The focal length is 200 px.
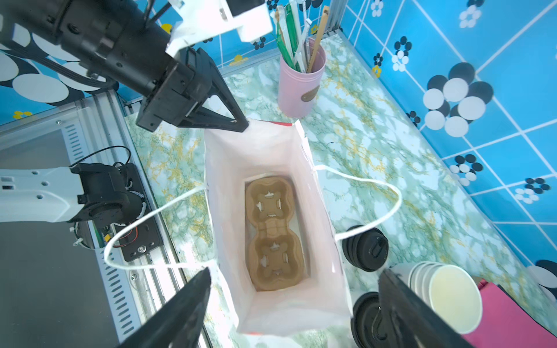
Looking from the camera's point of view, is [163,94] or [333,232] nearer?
[163,94]

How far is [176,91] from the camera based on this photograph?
0.523 feet

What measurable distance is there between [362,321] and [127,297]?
1.453ft

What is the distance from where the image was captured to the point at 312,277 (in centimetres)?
37.3

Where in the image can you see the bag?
(224, 191)

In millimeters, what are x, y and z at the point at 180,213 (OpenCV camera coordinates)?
(-261, 96, 443)

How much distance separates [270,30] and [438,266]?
402 mm

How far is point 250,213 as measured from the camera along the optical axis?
42.2 centimetres

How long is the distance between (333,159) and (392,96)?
1.064 feet

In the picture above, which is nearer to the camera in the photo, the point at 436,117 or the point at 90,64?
the point at 90,64

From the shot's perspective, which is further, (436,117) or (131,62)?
(436,117)

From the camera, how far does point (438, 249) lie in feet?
1.59

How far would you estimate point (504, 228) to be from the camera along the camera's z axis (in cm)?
52.5

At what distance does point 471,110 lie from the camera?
0.48 m

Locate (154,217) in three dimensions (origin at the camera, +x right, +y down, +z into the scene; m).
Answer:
(-0.310, 0.102, 0.430)

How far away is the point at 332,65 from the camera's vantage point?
25.14 inches

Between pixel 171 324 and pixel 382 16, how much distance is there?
0.76 metres

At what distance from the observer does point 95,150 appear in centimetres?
46.6
